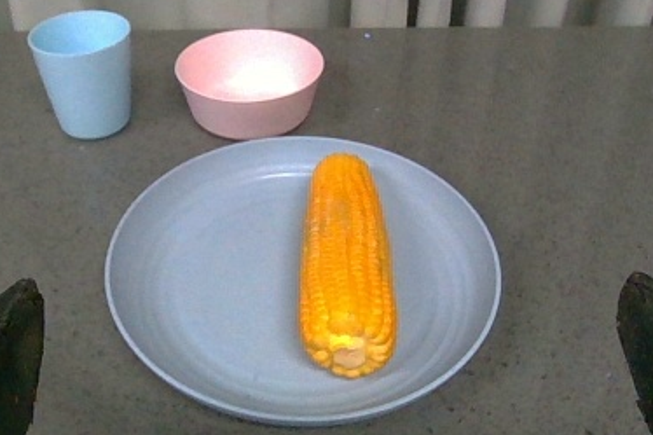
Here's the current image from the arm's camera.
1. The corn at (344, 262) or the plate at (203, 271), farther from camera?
the plate
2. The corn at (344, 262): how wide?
4.7 centimeters
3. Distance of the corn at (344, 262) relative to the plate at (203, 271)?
9.8 centimeters
